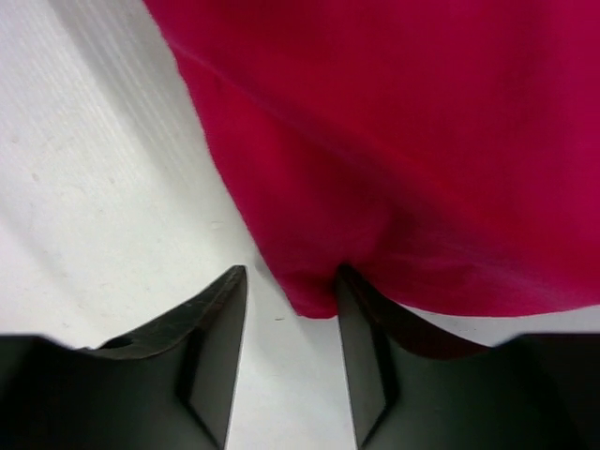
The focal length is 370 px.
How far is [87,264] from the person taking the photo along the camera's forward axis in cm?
18.3

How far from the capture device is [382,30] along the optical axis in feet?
0.332

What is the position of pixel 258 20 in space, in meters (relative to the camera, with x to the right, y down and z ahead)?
(-0.011, -0.058, 0.105)

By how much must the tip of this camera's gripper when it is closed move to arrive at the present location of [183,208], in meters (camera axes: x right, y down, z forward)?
(-0.047, -0.027, 0.003)

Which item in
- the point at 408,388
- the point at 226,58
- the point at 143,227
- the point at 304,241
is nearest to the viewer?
the point at 408,388

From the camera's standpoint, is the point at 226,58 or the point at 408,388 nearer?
the point at 408,388

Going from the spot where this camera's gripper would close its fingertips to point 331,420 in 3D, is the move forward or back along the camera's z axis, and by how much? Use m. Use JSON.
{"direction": "forward", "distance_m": 0.049}

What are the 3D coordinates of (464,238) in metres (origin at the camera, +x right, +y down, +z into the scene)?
(0.055, 0.005, 0.120)

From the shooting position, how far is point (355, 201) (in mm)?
127

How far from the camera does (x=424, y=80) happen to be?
0.346 ft

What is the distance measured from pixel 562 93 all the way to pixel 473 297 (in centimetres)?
7.1

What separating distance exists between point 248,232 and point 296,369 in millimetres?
79

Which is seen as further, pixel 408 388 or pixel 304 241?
pixel 304 241

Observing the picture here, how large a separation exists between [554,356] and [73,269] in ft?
0.678

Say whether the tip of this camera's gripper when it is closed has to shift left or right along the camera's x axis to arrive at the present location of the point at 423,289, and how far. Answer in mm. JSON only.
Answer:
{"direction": "right", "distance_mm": 47}

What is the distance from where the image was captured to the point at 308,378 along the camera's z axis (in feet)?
0.606

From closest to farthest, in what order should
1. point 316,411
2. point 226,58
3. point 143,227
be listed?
point 226,58 → point 143,227 → point 316,411

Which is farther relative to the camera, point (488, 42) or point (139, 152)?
point (139, 152)

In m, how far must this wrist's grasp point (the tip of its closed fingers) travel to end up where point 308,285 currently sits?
0.007

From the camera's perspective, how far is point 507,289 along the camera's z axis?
5.07 inches

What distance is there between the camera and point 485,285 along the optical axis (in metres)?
0.130

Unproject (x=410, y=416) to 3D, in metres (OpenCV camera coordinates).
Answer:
(0.020, 0.034, 0.064)

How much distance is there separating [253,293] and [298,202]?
2.25 inches

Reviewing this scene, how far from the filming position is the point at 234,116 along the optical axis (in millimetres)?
124

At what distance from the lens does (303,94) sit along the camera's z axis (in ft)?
0.367

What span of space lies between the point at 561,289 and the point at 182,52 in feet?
0.476

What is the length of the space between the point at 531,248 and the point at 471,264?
19 mm
